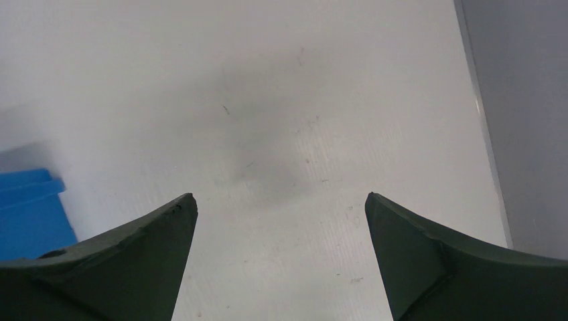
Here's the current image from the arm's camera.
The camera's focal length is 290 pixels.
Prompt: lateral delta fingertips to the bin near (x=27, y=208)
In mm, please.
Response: 243 millimetres to the left to line up with the bin near (x=27, y=208).

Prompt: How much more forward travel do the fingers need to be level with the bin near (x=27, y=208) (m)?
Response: About 0.060 metres, forward only.

